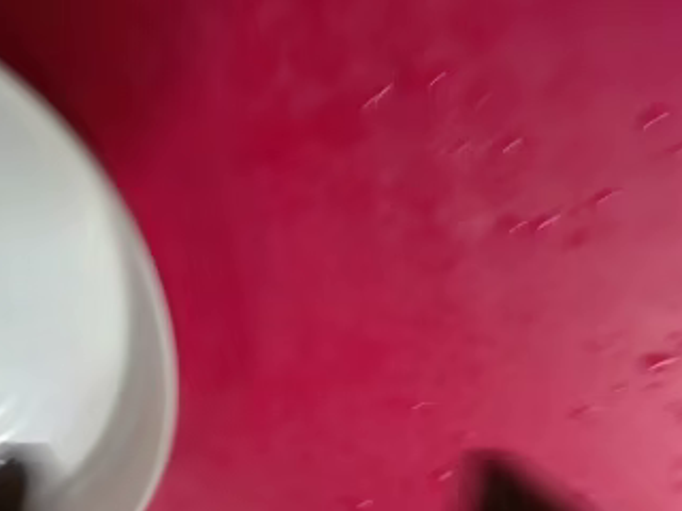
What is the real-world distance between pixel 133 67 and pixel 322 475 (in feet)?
0.409

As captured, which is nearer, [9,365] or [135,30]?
[135,30]

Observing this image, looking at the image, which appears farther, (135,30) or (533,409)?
(533,409)

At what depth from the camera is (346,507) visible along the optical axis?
0.675 ft

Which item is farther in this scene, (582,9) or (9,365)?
(9,365)

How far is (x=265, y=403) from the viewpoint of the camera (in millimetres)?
194

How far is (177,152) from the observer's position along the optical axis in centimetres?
16.9

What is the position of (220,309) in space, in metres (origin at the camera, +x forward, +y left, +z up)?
(0.184, 0.033, -0.015)

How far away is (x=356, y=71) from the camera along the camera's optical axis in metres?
0.161

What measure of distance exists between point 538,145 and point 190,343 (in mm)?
102

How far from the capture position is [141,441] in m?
0.194

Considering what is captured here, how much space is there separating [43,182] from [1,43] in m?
0.036

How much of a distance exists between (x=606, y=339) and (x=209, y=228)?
0.103m

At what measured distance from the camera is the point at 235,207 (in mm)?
174

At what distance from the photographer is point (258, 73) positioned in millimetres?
162

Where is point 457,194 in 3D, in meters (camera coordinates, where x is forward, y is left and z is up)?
(0.171, -0.027, 0.015)

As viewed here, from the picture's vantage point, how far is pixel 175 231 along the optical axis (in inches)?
6.96

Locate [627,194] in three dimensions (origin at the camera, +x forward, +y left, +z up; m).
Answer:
(0.170, -0.065, 0.014)

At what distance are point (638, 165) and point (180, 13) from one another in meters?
0.111

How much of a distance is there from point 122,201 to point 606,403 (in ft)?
0.445

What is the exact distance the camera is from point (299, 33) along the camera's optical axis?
0.520ft
